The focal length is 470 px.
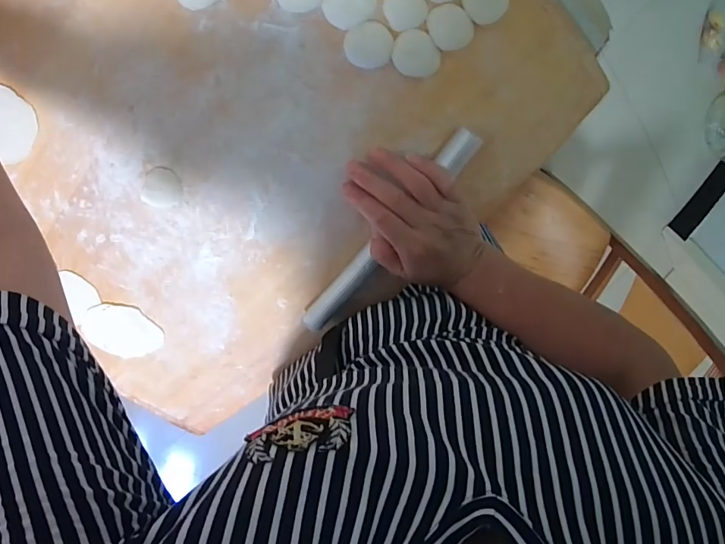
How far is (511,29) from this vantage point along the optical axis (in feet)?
1.201

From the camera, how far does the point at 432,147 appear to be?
42.4 centimetres

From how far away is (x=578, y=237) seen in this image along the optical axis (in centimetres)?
99.5

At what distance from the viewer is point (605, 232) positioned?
102.4 cm

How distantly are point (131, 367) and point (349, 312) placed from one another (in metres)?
0.296

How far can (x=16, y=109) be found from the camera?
1.080 ft

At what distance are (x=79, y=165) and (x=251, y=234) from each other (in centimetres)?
18.7

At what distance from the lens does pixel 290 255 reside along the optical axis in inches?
18.67

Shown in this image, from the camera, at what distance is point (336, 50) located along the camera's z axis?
1.173 ft

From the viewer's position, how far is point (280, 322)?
524 mm

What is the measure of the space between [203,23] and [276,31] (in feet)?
0.204

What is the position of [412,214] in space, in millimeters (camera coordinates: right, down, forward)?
(45, -49, 412)

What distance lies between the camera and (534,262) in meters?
1.028

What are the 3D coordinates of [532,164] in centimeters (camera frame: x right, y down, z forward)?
(18.4, -10.4, 45.8)

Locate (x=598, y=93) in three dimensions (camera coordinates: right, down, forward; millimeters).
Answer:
(259, -171, 418)

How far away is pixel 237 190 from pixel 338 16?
0.608ft
